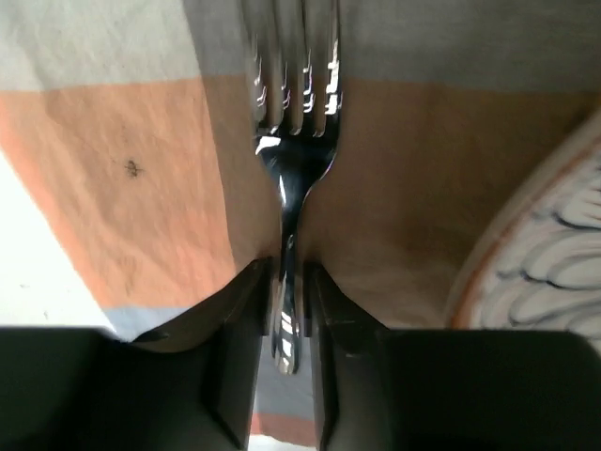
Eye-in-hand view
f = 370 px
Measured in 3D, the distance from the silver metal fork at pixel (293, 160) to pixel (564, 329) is 118 millimetres.
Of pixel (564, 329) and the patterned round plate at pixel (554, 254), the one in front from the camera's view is the patterned round plate at pixel (554, 254).
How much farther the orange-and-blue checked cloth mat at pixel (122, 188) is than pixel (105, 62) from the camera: 31 millimetres.
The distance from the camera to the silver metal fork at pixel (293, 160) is 109 millimetres.
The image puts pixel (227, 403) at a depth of 87 millimetres.
